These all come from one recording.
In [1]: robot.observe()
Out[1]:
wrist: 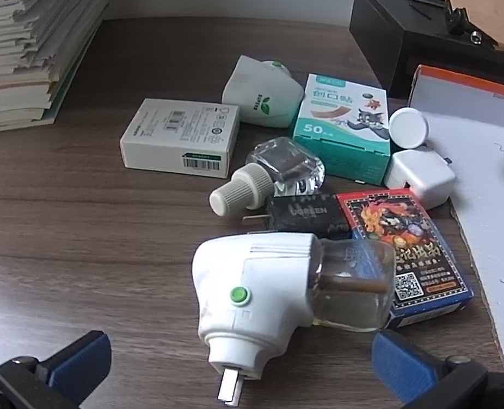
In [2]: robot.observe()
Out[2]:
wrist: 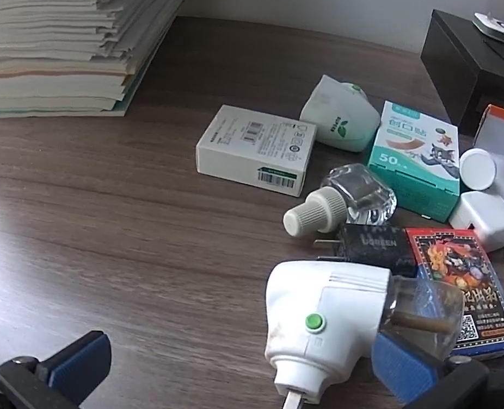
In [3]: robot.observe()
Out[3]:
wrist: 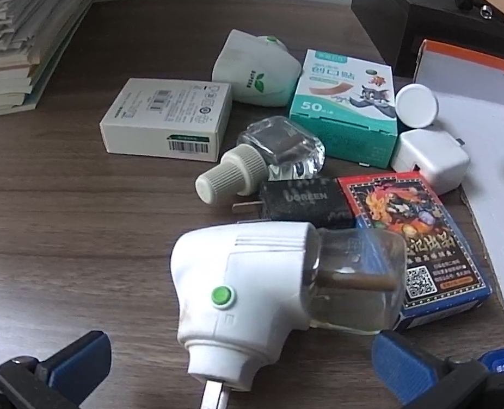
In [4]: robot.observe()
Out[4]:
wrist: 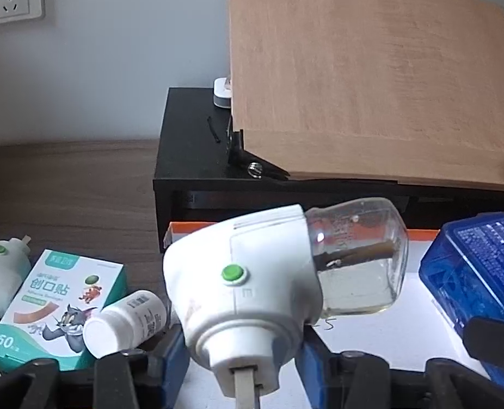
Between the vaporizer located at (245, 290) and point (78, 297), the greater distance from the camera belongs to point (78, 297).
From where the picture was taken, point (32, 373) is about 8.1 centimeters away.
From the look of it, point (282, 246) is 13.4 centimeters from the camera.
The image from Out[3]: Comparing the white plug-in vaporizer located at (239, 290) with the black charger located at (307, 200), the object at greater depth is the black charger.
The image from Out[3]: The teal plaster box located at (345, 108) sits 25.2 centimeters from the camera.
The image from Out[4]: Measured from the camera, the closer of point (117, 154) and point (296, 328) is point (296, 328).
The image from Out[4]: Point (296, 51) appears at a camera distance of 34.5 centimeters.
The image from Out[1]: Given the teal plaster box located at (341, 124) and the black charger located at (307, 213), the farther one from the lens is the teal plaster box.
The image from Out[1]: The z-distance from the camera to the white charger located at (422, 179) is 25.6 centimeters.
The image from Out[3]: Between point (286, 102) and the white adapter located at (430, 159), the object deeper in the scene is point (286, 102).
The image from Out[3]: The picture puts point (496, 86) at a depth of 32.4 centimeters.
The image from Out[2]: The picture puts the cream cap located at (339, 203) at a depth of 24.3 centimeters.
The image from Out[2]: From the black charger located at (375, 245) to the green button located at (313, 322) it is 8.3 centimeters.
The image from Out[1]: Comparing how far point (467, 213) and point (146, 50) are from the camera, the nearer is point (467, 213).
